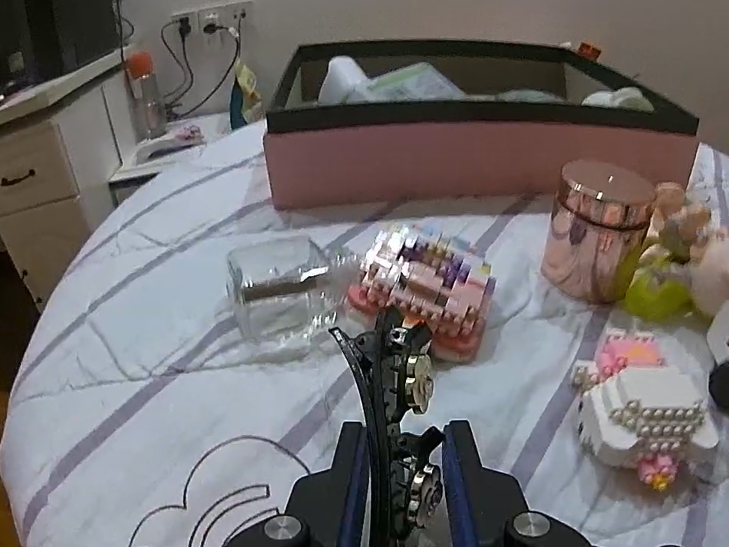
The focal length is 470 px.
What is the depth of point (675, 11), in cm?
116.7
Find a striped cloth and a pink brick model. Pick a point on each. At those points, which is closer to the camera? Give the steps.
Striped cloth: pixel (166, 433), depth: about 14.4 cm
Pink brick model: pixel (417, 271), depth: about 17.1 cm
Depths: 14.4 < 17.1
Closer to the camera: striped cloth
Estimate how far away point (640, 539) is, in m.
0.114
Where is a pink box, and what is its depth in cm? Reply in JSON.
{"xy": [417, 149], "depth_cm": 25.2}
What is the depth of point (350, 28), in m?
1.178
